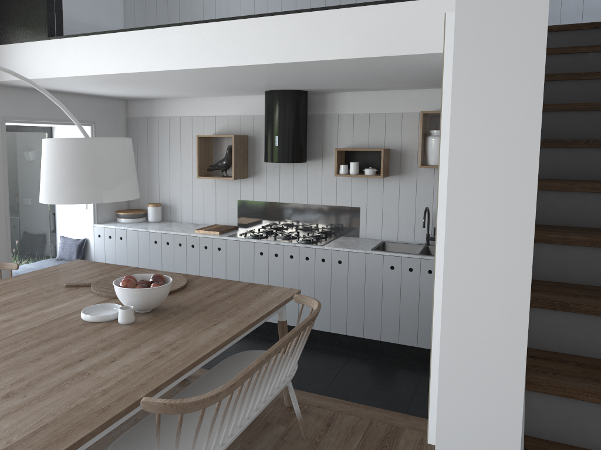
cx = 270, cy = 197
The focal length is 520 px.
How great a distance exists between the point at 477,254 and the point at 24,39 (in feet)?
13.2

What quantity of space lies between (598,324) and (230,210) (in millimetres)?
4156

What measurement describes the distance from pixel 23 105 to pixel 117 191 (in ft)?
10.2

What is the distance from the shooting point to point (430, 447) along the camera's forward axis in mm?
2856

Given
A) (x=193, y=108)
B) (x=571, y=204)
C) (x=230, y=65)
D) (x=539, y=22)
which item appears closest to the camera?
(x=539, y=22)

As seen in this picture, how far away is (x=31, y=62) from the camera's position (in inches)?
160

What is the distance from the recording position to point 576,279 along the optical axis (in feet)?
6.66

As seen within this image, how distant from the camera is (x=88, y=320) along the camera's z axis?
264 centimetres

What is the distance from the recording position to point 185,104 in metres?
5.75

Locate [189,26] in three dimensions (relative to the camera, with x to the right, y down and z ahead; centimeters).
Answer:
(-54, -113, 342)

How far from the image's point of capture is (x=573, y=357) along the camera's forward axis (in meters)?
1.79

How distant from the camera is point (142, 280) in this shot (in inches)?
111

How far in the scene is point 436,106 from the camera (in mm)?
4622

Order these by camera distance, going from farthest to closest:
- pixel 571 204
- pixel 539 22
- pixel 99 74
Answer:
pixel 99 74
pixel 571 204
pixel 539 22

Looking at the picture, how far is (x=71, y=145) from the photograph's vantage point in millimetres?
2244

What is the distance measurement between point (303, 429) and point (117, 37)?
9.38ft

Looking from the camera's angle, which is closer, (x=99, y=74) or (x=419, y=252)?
(x=99, y=74)

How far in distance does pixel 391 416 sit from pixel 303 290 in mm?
1671

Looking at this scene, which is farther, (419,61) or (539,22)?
(419,61)

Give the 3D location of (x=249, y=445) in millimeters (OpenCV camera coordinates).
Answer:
(-111, 1373, 2868)

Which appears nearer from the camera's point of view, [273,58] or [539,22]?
[539,22]

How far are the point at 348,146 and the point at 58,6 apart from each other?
9.07 ft

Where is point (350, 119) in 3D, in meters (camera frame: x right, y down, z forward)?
(0.76, -0.74, 4.96)
